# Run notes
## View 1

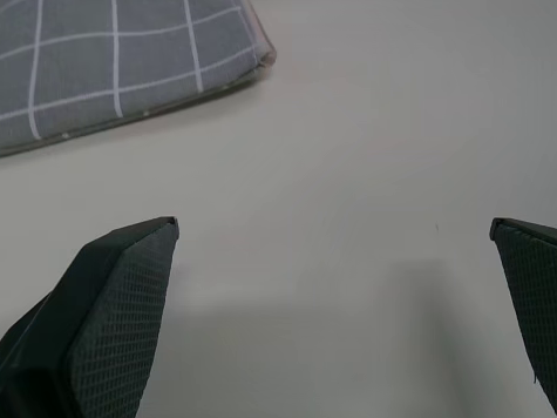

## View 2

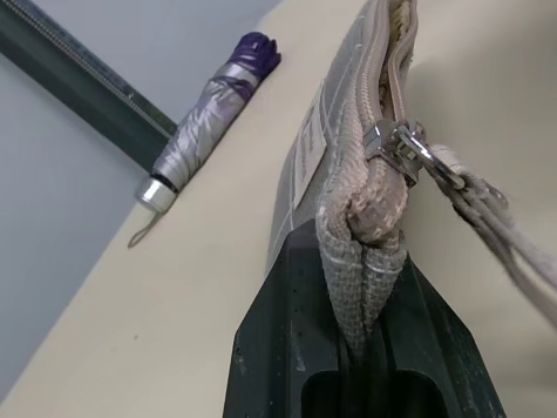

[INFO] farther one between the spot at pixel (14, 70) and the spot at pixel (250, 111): the spot at pixel (14, 70)
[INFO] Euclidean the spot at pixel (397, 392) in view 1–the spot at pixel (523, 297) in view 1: 3.9 cm
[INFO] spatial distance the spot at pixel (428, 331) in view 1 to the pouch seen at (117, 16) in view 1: 18.8 cm
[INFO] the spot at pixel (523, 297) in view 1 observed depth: 8.8 cm
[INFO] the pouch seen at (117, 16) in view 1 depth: 21.0 cm
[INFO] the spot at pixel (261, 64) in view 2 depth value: 50.1 cm
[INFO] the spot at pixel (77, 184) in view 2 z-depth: 83.2 cm
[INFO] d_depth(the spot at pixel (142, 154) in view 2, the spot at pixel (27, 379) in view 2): 46.7 cm
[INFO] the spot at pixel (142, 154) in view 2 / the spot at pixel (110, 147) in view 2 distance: 6.4 cm
